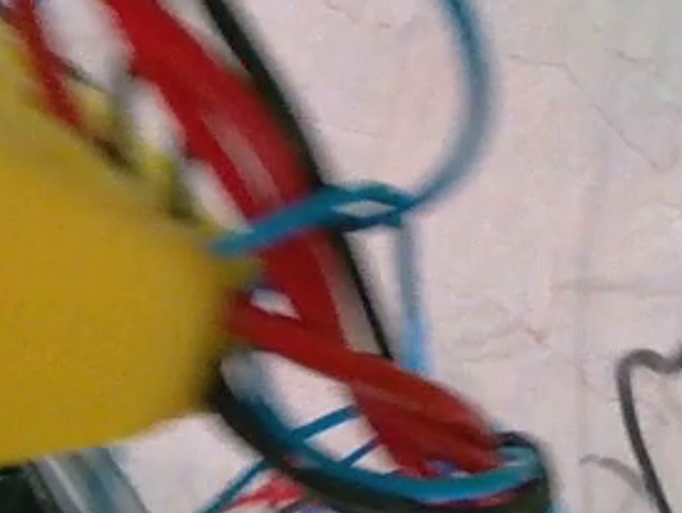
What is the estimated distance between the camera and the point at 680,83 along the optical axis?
0.320 meters

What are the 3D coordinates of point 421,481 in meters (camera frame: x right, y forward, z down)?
(0.007, 0.088, 0.020)

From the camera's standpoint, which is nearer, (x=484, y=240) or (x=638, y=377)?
(x=638, y=377)

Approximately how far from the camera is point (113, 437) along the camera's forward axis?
0.245 feet

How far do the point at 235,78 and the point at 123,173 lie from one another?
1.3 centimetres

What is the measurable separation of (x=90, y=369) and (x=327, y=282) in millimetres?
20

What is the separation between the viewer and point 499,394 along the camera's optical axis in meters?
0.320

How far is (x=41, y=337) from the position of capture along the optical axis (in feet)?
0.228

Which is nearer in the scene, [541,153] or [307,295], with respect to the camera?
[307,295]

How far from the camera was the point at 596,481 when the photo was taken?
0.951ft

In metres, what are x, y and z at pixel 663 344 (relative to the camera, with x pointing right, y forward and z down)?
(0.098, 0.292, 0.027)

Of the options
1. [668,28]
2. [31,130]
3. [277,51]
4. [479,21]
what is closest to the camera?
[31,130]

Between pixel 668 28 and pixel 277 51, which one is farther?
pixel 277 51

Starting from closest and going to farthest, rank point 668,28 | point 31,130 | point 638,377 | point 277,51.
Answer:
1. point 31,130
2. point 638,377
3. point 668,28
4. point 277,51

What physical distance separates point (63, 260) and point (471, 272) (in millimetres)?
283

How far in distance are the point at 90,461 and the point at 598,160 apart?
249 millimetres

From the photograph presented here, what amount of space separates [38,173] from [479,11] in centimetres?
34.1

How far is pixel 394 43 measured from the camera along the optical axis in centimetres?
40.9

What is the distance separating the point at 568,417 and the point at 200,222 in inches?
9.60

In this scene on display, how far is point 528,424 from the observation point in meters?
0.310

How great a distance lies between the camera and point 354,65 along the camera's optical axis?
0.418 metres

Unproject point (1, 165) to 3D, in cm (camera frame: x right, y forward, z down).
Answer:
(-2.2, 6.5, -0.6)

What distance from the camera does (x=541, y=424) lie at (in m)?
0.307
